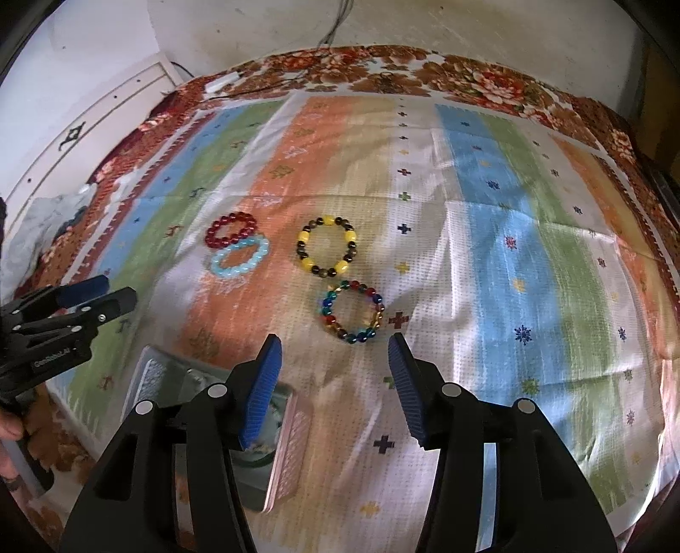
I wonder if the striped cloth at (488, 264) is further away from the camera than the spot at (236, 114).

no

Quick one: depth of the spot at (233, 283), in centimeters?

28.2

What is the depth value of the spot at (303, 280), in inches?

10.9

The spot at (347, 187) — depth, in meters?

0.348

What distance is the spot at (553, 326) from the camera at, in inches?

8.5

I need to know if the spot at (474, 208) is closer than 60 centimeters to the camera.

yes

